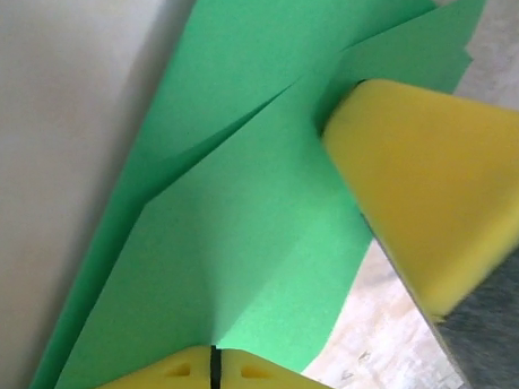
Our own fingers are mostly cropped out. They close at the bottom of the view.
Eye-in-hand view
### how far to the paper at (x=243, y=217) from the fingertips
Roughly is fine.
About 0.03 metres.

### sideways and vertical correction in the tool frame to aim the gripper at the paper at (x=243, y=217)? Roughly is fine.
0.01 metres right, then 0.03 metres up.

